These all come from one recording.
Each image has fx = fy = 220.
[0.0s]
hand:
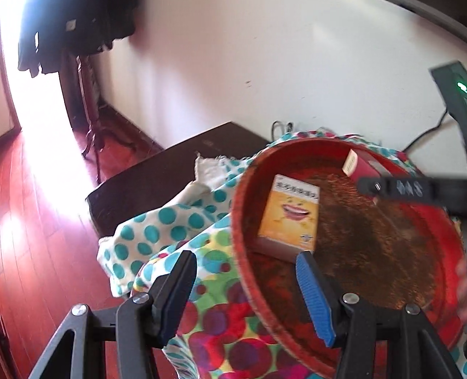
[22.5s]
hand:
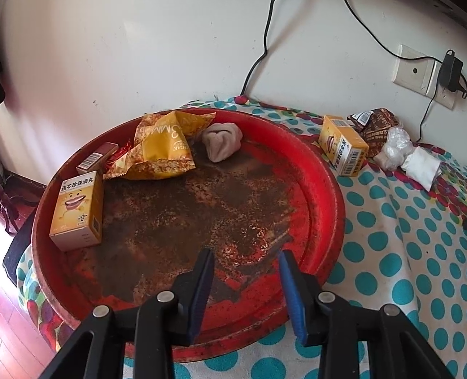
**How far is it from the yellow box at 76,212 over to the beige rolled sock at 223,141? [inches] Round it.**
7

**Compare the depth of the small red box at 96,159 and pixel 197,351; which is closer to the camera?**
pixel 197,351

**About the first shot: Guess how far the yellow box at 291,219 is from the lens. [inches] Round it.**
8

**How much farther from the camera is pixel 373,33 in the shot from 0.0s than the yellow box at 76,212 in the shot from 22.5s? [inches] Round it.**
4

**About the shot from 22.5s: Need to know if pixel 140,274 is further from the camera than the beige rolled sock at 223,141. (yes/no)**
No

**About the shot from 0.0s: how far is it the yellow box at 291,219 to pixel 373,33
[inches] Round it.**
16

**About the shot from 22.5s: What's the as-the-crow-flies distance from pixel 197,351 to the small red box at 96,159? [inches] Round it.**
10

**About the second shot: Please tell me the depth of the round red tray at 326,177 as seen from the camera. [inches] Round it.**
8

